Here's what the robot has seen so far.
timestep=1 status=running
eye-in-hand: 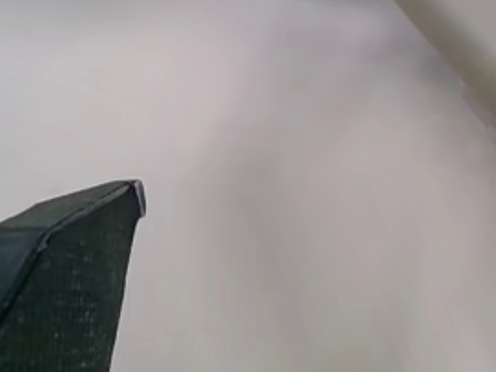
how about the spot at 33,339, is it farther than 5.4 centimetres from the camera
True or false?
true

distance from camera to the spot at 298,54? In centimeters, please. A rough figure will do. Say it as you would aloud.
thirty-two centimetres

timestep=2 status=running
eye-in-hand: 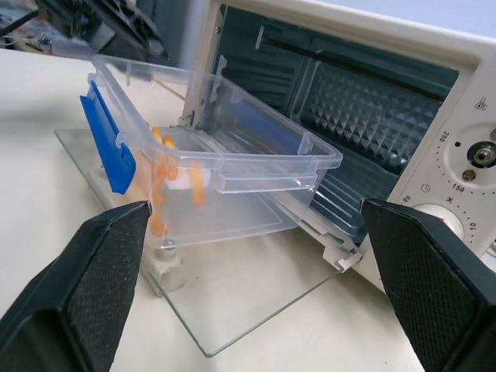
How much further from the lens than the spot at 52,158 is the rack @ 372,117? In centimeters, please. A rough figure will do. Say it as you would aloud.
twelve centimetres

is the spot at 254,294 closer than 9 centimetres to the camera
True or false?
false

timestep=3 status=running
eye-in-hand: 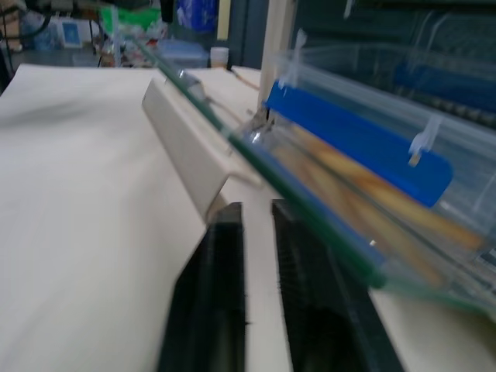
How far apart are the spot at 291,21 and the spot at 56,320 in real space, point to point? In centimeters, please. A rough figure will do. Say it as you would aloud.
twenty-nine centimetres

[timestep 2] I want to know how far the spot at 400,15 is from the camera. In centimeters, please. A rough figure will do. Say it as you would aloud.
twenty-one centimetres

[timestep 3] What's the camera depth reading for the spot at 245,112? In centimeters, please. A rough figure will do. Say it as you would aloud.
forty-six centimetres

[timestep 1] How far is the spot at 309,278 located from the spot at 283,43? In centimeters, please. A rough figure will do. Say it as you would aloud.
fifteen centimetres

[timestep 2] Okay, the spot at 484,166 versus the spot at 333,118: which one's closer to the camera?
the spot at 484,166

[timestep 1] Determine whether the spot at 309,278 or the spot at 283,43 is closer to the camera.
the spot at 309,278

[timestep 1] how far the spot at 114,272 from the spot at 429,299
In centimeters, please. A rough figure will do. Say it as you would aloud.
fourteen centimetres

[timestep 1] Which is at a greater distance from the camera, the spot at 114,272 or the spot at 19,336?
the spot at 114,272

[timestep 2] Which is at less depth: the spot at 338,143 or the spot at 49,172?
the spot at 49,172

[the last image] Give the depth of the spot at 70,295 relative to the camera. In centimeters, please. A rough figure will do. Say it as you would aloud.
seventeen centimetres

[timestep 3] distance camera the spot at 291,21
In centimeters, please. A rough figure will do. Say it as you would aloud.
twenty-eight centimetres

